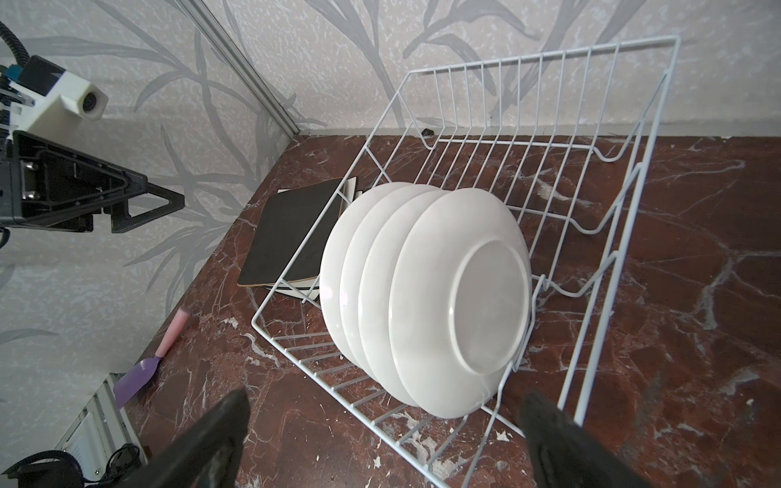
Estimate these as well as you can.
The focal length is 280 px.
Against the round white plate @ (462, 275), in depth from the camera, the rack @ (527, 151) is farther.
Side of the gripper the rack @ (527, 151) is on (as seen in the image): right
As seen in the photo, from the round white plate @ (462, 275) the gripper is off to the left.
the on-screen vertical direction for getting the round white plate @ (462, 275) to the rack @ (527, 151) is up
